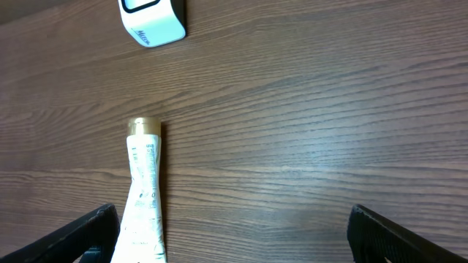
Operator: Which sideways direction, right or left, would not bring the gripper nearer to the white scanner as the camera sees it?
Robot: right
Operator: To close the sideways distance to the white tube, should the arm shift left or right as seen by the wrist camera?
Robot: left
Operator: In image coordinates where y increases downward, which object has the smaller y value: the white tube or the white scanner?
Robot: the white scanner
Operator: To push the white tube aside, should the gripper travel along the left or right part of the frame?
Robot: left
